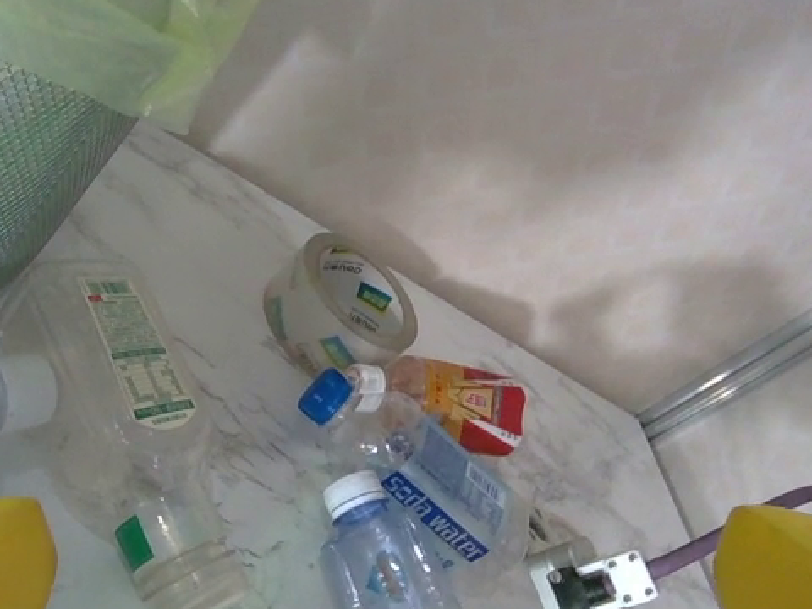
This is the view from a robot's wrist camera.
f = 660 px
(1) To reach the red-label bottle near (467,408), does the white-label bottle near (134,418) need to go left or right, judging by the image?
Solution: right
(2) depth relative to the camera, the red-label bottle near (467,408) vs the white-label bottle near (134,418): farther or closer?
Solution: farther
